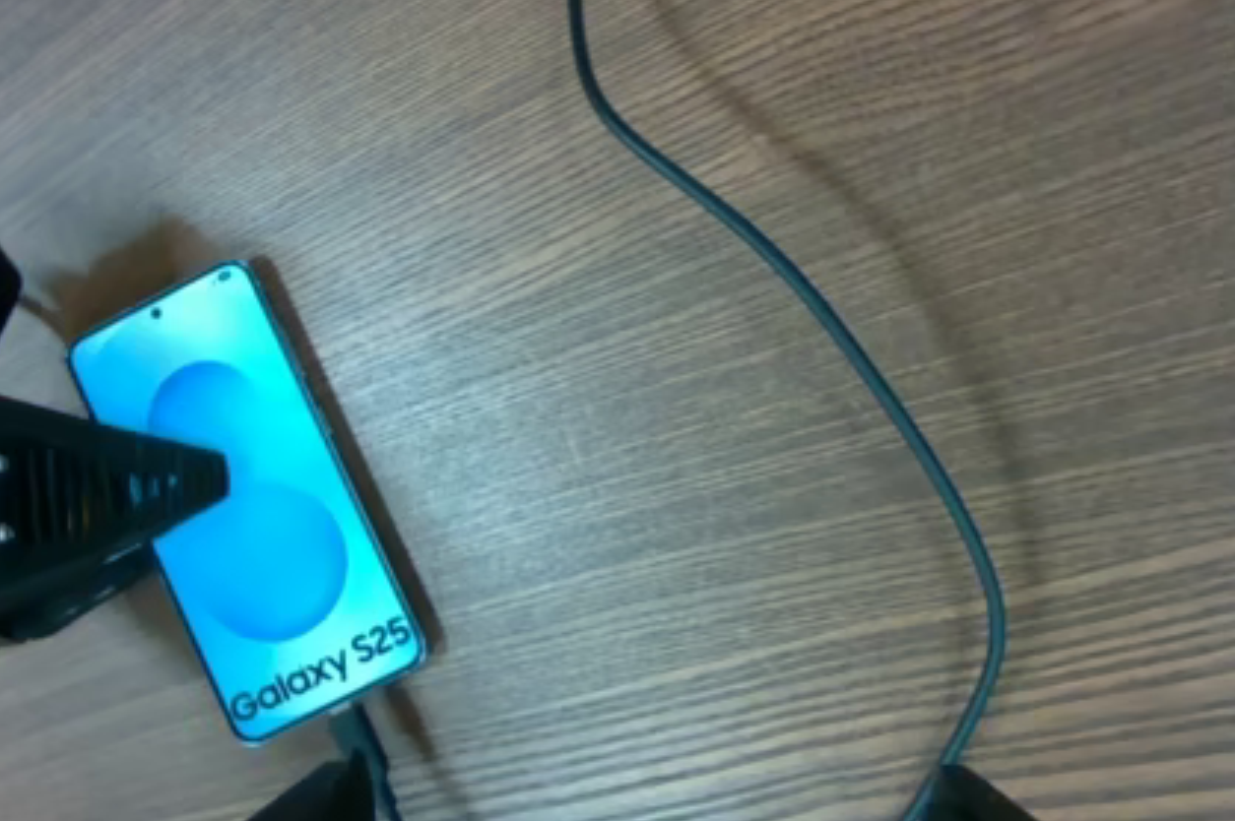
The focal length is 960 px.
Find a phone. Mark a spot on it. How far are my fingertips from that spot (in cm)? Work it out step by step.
Where the fingertips would meet: at (644, 809), depth ≈ 9.5 cm
Phone: at (285, 589), depth ≈ 30.5 cm
Forward = object depth - fingertip depth = 30.5 - 9.5 = 21.0 cm
Right of the fingertips ≈ -11.5 cm
Down from the fingertips ≈ 0.7 cm
Straight-line distance = √(forward² + right² + down²) = √(21.0² + (-11.5)² + 0.7²) = 24.0 cm
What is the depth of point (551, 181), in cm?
27.4
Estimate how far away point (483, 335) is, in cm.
28.7
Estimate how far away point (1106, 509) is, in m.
0.23
